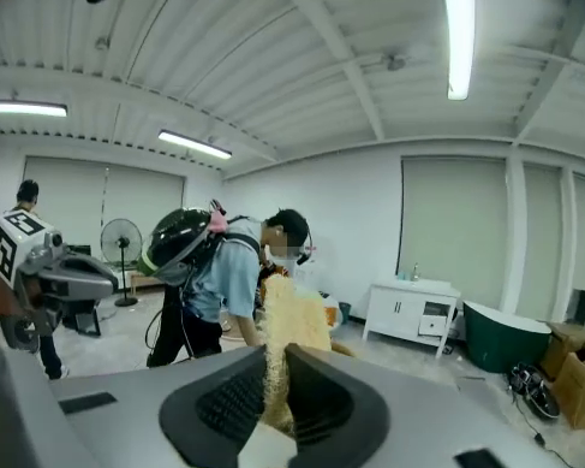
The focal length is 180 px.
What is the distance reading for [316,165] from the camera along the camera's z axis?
3.178m

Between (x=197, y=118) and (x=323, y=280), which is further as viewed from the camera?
(x=323, y=280)

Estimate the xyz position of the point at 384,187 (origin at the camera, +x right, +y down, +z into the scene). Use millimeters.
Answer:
(1355, -710, 2527)

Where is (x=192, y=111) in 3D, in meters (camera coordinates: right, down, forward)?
(-1.285, -1.662, 2.023)

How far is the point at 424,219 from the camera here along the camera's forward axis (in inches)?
87.98

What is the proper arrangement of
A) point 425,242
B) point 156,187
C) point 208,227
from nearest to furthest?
point 208,227, point 425,242, point 156,187

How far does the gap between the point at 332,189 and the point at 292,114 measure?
4.237 feet

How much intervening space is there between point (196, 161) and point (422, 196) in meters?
4.510

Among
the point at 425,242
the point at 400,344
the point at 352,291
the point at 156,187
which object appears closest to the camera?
the point at 400,344

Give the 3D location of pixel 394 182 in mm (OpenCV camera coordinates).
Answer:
(1478, -776, 2458)

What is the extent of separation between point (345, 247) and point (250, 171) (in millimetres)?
2773

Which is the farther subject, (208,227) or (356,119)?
(356,119)

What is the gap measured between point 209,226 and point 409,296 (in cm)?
209.6

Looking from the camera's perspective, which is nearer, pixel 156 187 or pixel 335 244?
pixel 335 244

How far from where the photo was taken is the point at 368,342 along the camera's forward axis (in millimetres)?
1910

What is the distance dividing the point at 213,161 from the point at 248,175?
0.884 meters

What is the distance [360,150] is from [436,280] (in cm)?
222.4

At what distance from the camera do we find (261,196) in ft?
12.654

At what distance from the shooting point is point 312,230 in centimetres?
309.7

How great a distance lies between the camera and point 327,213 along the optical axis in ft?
9.838

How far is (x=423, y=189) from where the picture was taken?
7.433ft

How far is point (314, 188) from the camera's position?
10.408ft

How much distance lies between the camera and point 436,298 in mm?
1612
